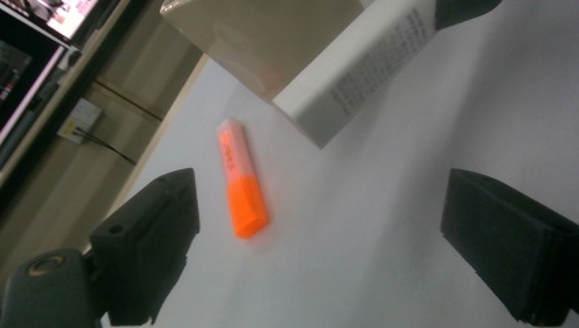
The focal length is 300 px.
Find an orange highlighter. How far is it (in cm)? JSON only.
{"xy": [247, 211], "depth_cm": 19.6}
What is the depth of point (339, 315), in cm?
14.0
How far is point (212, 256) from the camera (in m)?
0.218
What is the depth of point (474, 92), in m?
0.147
